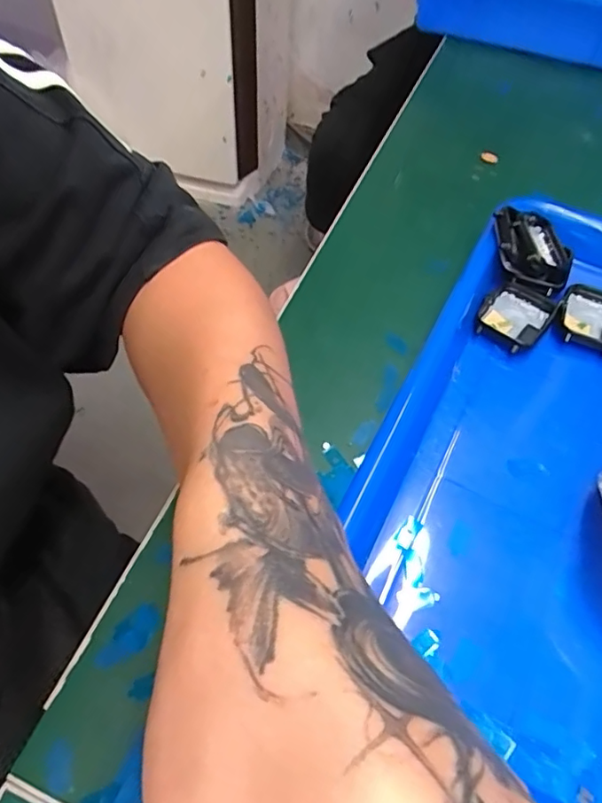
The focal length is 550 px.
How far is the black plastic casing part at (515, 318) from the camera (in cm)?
32.2
